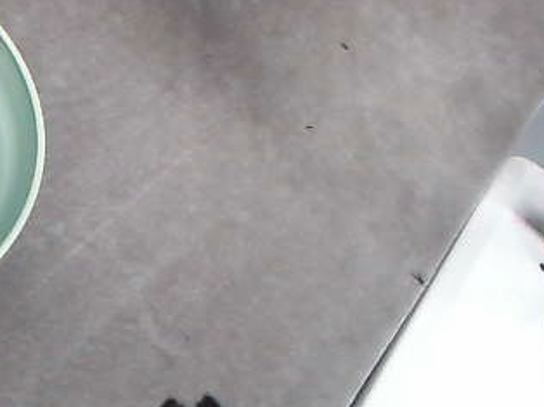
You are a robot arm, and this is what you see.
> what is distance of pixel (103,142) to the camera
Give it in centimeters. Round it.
About 38 cm from the camera.
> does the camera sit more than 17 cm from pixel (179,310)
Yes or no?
yes
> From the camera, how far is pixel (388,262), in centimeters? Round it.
Its depth is about 44 cm.
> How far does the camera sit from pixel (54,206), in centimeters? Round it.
35 cm.
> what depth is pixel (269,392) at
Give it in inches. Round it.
Roughly 14 in.
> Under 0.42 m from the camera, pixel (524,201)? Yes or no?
no
